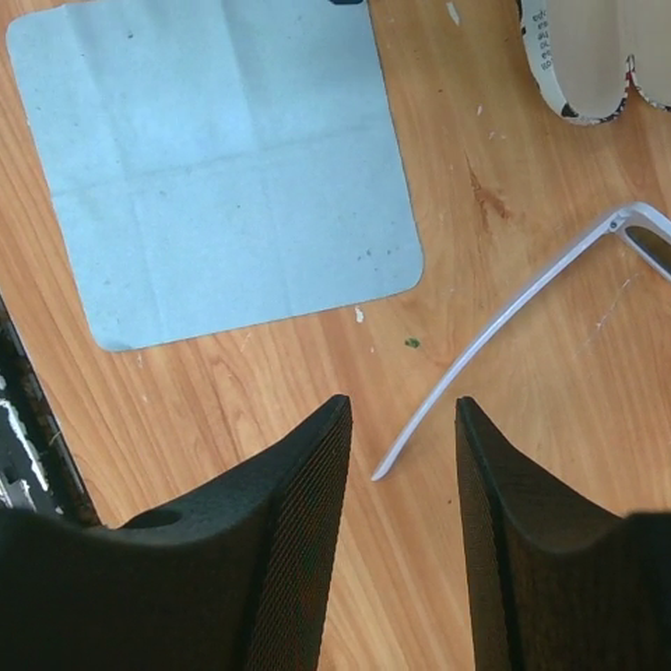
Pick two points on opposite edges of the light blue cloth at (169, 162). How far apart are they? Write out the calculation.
Physical size: about 13.8 cm
Opposite edges: (51, 189), (388, 114)
Size in pixels = sqrt((388 - 51)^2 + (189 - 114)^2) = 345 px
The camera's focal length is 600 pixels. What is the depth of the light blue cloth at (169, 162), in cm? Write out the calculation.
Distance = focal length * physical size / size in pixels = 600 * 13.8 / 345 = 24.0 cm
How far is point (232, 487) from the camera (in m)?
0.09
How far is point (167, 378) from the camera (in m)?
0.25
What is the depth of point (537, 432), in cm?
26.3
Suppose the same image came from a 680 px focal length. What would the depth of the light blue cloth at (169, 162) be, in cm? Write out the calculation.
Distance = focal length * physical size / size in pixels = 680 * 13.8 / 345 = 27.2 cm
